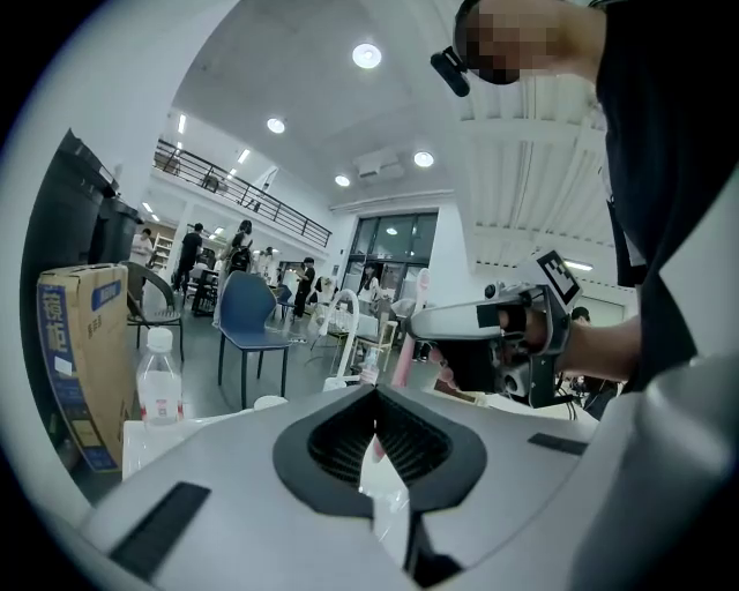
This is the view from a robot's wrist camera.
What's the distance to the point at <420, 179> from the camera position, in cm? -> 470.3 cm
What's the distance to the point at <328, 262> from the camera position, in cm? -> 692.3 cm
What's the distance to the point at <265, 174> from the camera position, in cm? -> 492.7 cm
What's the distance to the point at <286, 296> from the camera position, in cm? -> 351.0 cm
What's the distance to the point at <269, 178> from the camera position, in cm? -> 481.5 cm
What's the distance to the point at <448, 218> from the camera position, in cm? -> 466.7 cm
